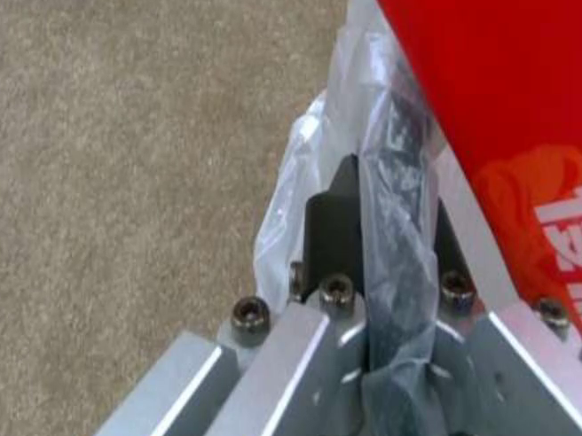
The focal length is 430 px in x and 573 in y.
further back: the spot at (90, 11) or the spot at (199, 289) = the spot at (90, 11)
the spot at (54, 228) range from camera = 35.9 centimeters
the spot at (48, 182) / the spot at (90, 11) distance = 13.1 centimeters
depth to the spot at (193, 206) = 37.3 centimeters
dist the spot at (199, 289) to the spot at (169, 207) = 5.9 centimeters
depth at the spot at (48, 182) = 36.8 centimeters
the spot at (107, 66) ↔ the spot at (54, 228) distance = 11.8 centimeters
